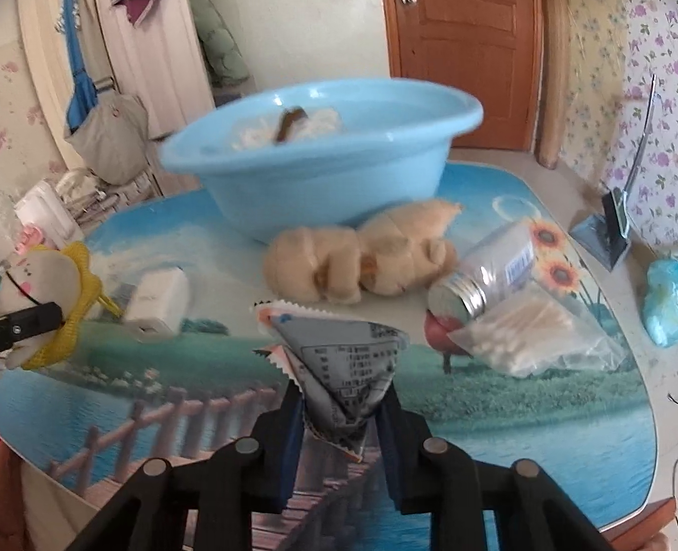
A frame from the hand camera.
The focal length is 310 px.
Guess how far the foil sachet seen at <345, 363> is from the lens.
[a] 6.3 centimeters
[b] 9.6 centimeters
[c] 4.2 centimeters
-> b
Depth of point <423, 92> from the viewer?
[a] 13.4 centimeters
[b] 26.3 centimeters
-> b
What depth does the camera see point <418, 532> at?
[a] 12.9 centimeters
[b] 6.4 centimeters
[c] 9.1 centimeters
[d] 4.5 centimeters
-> c
